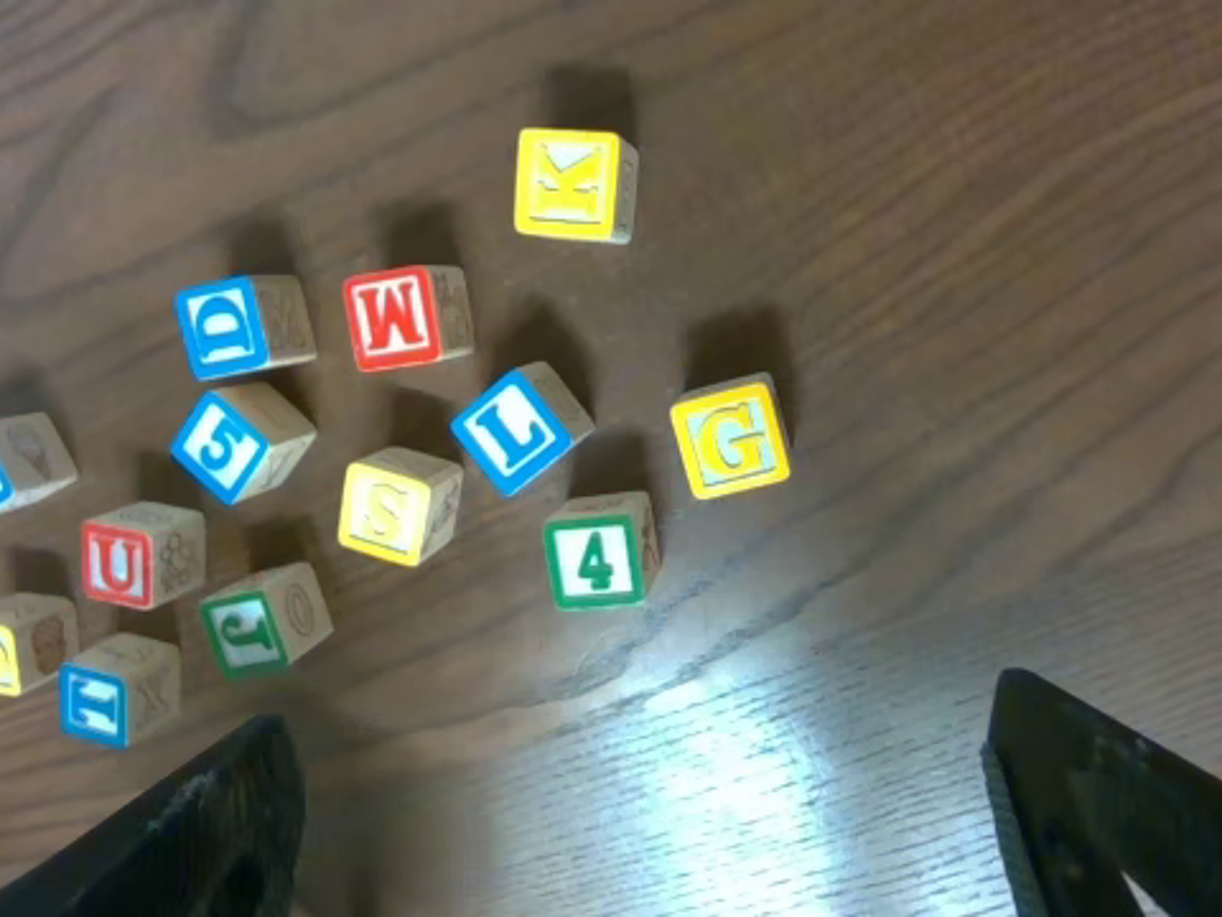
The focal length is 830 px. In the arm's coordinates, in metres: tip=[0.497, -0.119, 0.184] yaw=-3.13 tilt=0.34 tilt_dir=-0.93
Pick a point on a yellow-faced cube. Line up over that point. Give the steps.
Yellow-faced cube: pixel (724, 416)
Where the gripper would land: (730, 493)
Error right in the image ~ -0.002 m
Error up in the image ~ 0.023 m
Image right, in the arm's axes = (cos(yaw), sin(yaw)) = (cos(-3.13), sin(-3.13)) = (-1.000, -0.012)
Image up, in the arm's axes = (-sin(yaw), cos(yaw)) = (0.012, -1.000)
Move = error right * image right + error up * image up = -0.002 * (-1.000, -0.012) + 0.023 * (0.012, -1.000) = (0.002, -0.023) m
Goal = tip + move = (0.497, -0.119) + (0.002, -0.023) = (0.499, -0.142) m
Distance to move = sqrt(0.002**2 + (-0.023)**2) = 0.023 m
Lined up before the move (within 0.02 m)? 0.023 >= 0.02, so no
